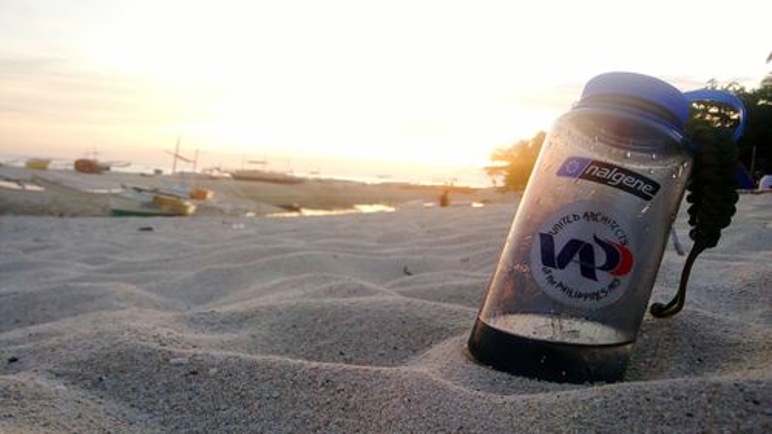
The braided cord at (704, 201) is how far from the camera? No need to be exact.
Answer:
About 66 cm.
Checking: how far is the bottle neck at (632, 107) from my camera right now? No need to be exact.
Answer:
63 cm or so.
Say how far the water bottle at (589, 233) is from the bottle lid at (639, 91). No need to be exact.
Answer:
About 9 cm.
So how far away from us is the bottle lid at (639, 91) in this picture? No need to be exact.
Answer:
Roughly 63 cm from the viewpoint.
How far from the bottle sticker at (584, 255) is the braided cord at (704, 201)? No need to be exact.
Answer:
It comes to 9 cm.
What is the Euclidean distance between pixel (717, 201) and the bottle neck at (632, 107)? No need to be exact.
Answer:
Somewhere around 9 cm.
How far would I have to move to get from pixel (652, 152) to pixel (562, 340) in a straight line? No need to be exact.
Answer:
It comes to 13 cm.
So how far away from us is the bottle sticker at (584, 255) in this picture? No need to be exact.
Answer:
The depth is 63 cm.
